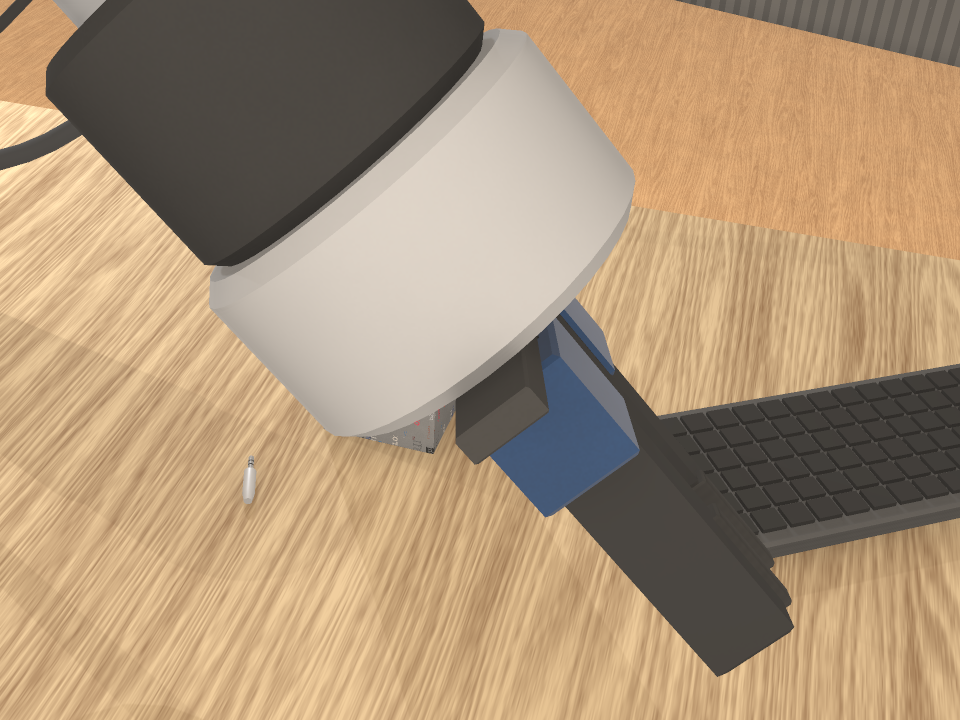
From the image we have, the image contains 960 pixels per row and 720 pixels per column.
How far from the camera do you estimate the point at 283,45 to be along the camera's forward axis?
198mm

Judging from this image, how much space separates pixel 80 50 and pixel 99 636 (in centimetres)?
51.5

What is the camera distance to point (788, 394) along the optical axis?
2.758 ft

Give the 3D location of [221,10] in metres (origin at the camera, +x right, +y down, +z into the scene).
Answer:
(-0.041, -0.055, 0.194)

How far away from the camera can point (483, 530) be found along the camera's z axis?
0.74 m

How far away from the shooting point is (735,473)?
2.512 ft

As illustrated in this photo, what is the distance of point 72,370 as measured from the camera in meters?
0.84

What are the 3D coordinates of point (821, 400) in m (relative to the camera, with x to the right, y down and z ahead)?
(0.230, 0.027, 0.832)

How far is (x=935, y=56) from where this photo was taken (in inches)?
141.02

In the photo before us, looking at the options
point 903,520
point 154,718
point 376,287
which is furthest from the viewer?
point 903,520

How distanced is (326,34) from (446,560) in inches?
21.37

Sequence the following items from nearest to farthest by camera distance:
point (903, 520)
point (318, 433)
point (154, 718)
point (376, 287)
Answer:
point (376, 287)
point (154, 718)
point (903, 520)
point (318, 433)

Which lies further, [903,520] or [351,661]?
[903,520]

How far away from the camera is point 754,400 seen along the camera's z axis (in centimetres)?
83.3

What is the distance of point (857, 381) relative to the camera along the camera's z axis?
0.86 m

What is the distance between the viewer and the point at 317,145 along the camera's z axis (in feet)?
0.66

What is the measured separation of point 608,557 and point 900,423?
234 mm

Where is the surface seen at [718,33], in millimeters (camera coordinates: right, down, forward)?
(710, -972, 3682)

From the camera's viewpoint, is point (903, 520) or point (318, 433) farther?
point (318, 433)

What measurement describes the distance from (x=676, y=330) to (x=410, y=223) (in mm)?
736

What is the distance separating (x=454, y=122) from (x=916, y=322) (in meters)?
0.82

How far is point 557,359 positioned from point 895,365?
2.421 ft
